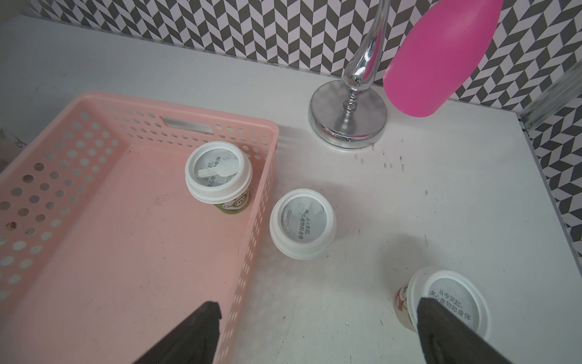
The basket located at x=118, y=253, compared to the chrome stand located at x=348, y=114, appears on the left side in the image.
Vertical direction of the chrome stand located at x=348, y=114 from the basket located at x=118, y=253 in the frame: up
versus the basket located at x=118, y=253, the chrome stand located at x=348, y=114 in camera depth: farther
